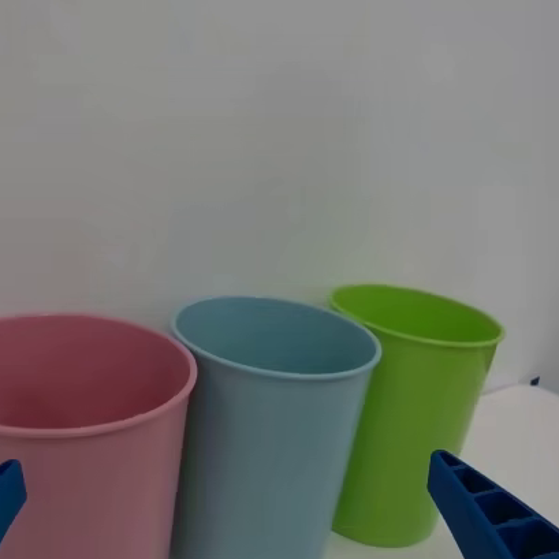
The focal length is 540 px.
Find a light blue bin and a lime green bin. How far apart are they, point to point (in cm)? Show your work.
Light blue bin: at (274, 416), depth: about 36.7 cm
Lime green bin: at (432, 366), depth: about 45.6 cm
Difference in the image plane: about 14.4 cm
Depth difference = 45.6 - 36.7 = 8.9 cm
Distance = sqrt(difference in the image plane^2 + depth difference^2) = sqrt(14.4^2 + 8.9^2) = 16.9 cm
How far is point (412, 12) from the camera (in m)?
0.500
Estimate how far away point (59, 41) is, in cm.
35.4
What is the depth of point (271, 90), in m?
0.450
